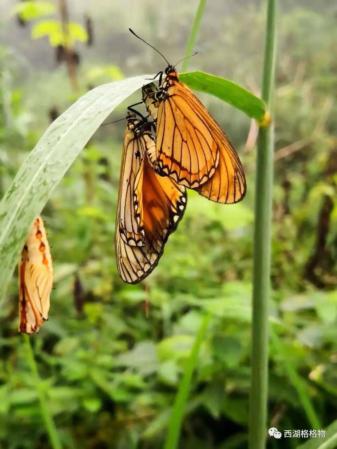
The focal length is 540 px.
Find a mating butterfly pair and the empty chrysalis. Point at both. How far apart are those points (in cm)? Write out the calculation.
Mating butterfly pair: at (168, 173), depth: about 11.2 cm
Empty chrysalis: at (34, 280), depth: about 11.4 cm
Gap in the image plane: about 3.6 cm
Depth gap = 11.4 - 11.2 = 0.2 cm
Straight-line distance = sqrt(gap in the image plane^2 + depth gap^2) = sqrt(3.6^2 + 0.2^2) = 3.6 cm
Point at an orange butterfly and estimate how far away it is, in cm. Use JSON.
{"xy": [192, 142], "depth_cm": 11.9}
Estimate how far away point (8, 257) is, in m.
0.08
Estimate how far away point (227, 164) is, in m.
0.12
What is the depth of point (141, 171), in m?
0.13
